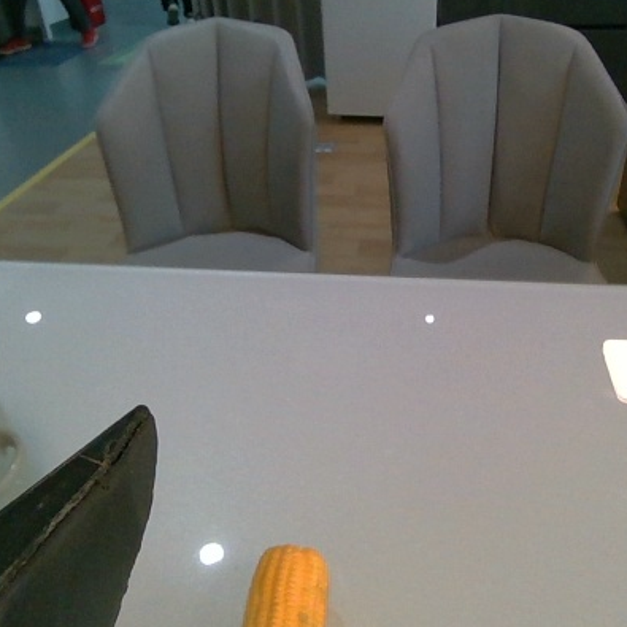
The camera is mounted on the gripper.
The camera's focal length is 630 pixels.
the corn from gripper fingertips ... 13 inches.
